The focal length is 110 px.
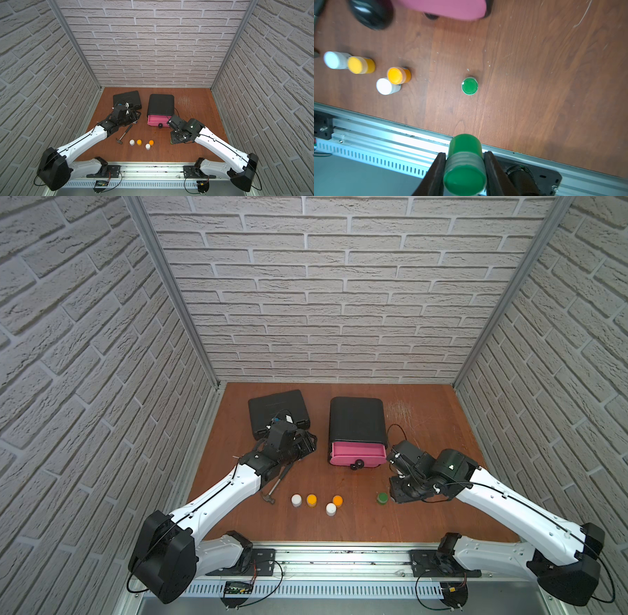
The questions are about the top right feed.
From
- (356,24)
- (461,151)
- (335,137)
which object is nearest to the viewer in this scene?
(461,151)

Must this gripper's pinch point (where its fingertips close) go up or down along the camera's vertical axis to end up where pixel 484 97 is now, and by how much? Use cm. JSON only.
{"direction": "up", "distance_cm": 4.9}

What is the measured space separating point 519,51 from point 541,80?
0.075 m

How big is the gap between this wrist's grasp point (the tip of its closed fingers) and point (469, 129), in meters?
0.180

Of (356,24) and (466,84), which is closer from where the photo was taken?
(466,84)

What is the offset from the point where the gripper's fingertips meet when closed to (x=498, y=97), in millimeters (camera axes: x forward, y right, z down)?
(156, 70, -50)

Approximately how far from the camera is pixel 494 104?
0.256 metres

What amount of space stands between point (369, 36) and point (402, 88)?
0.417ft

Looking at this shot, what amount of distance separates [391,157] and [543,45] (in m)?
0.451

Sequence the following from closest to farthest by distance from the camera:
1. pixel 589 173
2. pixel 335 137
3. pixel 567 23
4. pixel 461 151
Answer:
pixel 461 151 < pixel 567 23 < pixel 589 173 < pixel 335 137

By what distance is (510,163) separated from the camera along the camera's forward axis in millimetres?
274

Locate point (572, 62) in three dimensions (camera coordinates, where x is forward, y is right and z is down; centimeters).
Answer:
(22.6, 21.7, -6.6)

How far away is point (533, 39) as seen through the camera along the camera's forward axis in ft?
0.730

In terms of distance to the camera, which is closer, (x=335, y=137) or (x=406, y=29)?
(x=406, y=29)

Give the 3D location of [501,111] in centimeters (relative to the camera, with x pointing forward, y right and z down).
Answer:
(25.8, 8.0, 3.3)

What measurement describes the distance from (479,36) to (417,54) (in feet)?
0.459

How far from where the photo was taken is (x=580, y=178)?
274 mm

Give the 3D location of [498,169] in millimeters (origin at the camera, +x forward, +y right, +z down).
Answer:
(71, 20, 44)

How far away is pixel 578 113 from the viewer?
0.244m

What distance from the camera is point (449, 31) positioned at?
0.231 meters

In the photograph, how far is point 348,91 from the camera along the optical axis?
0.277 meters

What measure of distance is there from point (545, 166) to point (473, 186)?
308mm

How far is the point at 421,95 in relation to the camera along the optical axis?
0.265 m

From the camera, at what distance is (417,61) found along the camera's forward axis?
0.249 metres

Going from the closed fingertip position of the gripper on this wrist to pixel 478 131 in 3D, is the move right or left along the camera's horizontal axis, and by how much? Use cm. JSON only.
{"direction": "right", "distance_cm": 2.7}

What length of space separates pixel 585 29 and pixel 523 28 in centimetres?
11.8
